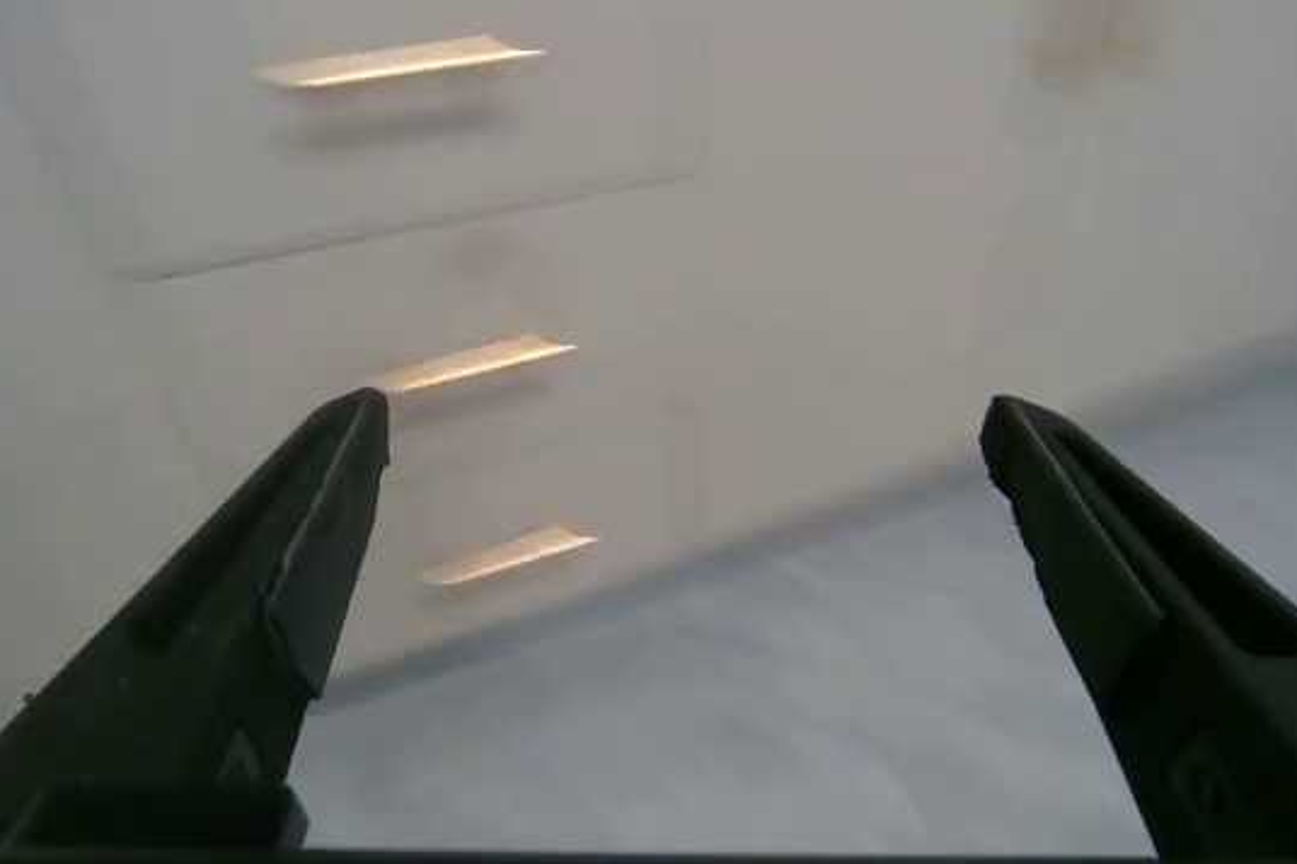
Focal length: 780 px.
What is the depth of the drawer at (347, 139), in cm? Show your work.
Actual size: about 42.4 cm
Edge pixels: (37, 139), (695, 139)
Apparent size = 695 - 37 = 658 px
Depth = focal length * actual size / apparent size = 780 * 42.4 / 658 = 50.3 cm
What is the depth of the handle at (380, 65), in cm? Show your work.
Actual size: about 15.5 cm
Edge pixels: (268, 81), (515, 46)
Apparent size = sqrt((515 - 268)^2 + (81 - 46)^2) = 249 px
Depth = focal length * actual size / apparent size = 780 * 15.5 / 249 = 48.6 cm
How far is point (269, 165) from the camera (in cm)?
49.6
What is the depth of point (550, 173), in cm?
57.0
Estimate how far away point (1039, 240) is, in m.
0.81
